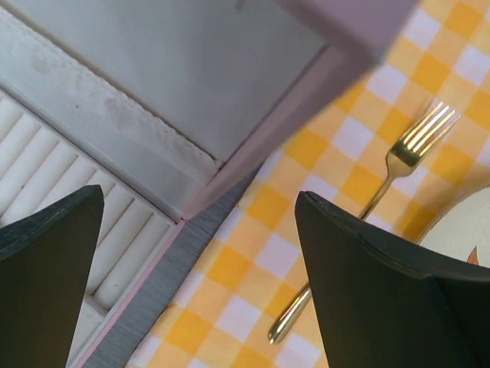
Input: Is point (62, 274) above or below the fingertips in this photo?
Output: below
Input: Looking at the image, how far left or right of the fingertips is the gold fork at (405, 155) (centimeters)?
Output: 15.5 centimeters to the right
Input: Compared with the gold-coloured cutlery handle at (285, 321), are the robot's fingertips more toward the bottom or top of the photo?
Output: top
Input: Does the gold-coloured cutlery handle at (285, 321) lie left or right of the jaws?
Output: right
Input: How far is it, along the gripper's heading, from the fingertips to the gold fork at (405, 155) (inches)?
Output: 3.9 inches
